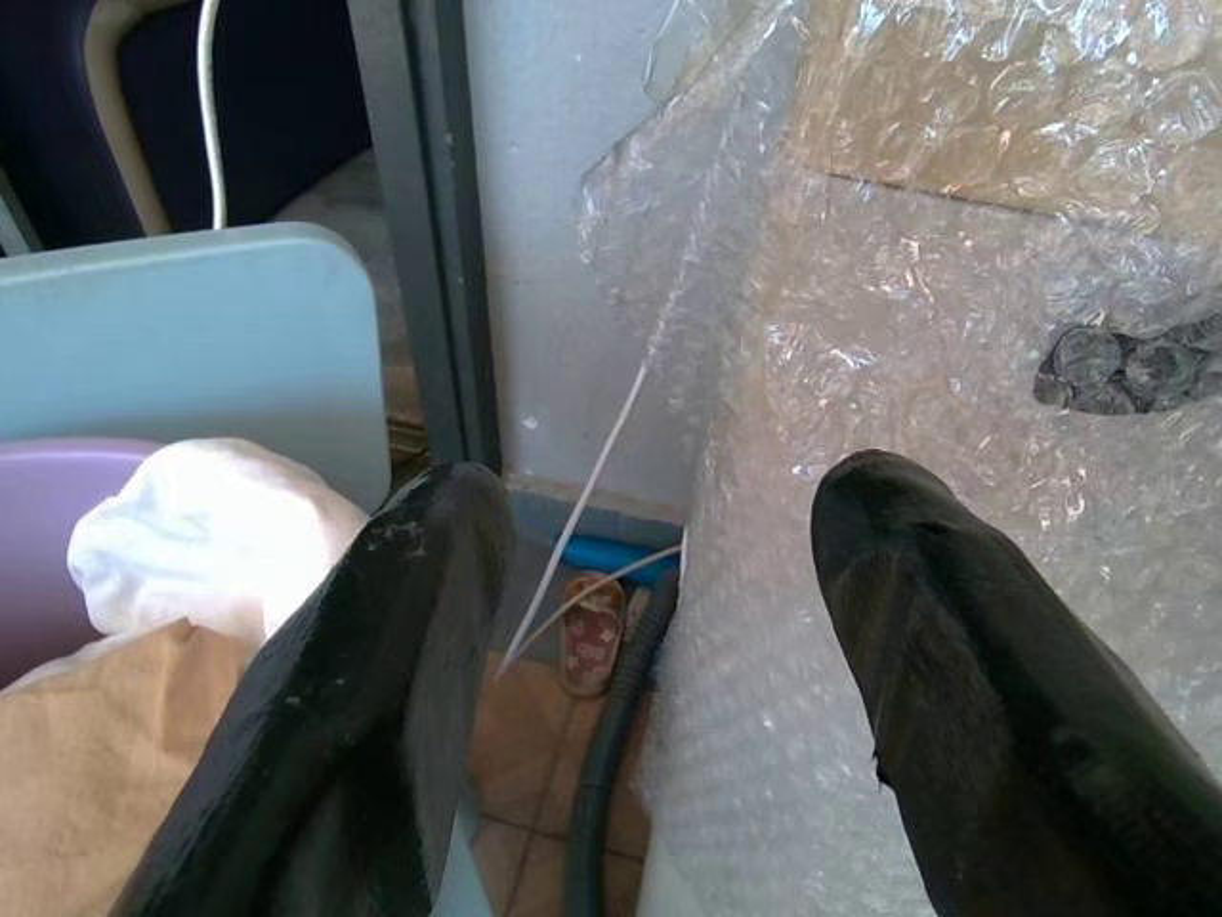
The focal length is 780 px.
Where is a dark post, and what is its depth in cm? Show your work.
Position in the image: (430, 230)
Endpoints: (391, 240), (480, 228)
Size in pixels = √((480 - 391)² + (240 - 228)²) = 90 px
True size ≈ 9.2 cm
Distance = focal length × true size / size in pixels = 780 × 9.2 / 90 = 79.7 cm
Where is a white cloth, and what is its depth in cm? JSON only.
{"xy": [210, 537], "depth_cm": 32.6}
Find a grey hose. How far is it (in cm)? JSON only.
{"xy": [611, 765], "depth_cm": 85.1}
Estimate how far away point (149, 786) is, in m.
0.262
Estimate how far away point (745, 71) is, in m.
0.143
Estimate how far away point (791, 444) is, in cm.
18.1
